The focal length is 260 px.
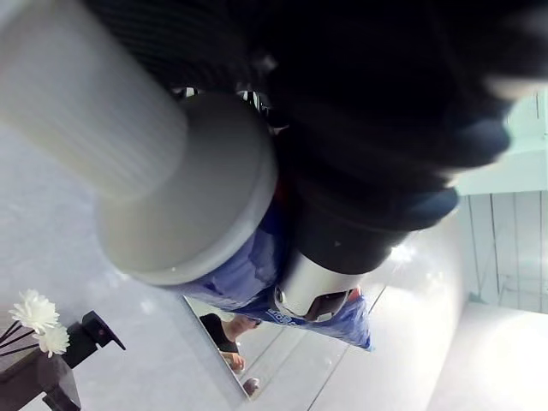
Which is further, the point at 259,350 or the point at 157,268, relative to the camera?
the point at 259,350

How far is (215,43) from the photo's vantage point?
2.37 inches

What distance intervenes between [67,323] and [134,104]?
17.39 inches

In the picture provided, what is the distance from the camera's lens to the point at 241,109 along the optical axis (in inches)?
2.59

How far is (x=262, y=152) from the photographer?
0.208 ft

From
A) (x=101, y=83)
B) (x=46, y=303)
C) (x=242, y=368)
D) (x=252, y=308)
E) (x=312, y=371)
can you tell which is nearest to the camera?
(x=101, y=83)

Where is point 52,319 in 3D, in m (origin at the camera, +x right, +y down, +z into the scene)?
(-0.251, 0.117, 0.283)

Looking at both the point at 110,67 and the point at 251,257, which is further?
the point at 251,257

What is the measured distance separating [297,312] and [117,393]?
0.469 m

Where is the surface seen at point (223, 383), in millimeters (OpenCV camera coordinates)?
(-116, 342, 524)

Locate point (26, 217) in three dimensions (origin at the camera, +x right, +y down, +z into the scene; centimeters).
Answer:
(-32.4, 0.4, 32.7)

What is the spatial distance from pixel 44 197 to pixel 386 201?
43.7cm

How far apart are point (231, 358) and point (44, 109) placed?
1.903 feet

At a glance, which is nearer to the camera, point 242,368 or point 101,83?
point 101,83

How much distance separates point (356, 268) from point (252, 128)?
0.153 feet

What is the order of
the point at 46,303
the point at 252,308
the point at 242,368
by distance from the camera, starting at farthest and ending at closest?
the point at 242,368 → the point at 46,303 → the point at 252,308

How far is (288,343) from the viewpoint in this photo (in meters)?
0.635

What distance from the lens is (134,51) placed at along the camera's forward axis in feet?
0.205

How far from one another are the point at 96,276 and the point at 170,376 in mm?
220

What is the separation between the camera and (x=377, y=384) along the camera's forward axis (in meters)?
0.906

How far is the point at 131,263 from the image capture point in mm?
59

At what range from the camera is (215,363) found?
51.0cm

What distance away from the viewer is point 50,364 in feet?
0.856
